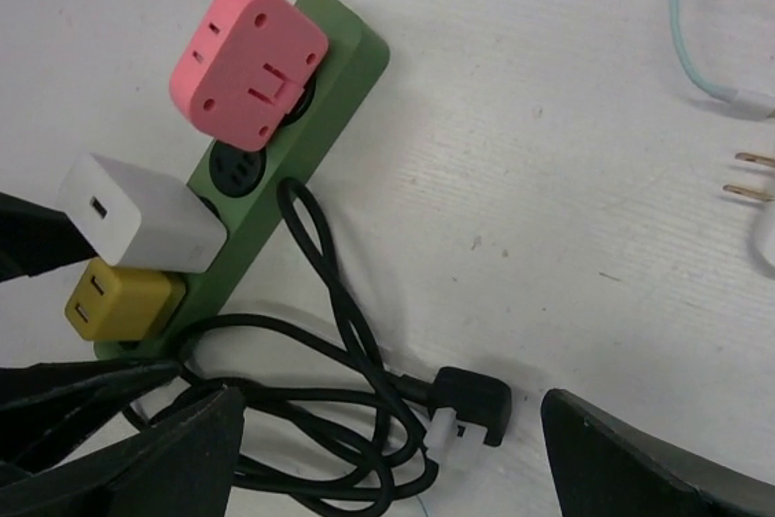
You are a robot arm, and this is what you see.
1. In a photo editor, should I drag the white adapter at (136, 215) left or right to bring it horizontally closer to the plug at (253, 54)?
right
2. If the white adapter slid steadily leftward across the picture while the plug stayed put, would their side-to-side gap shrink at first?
no
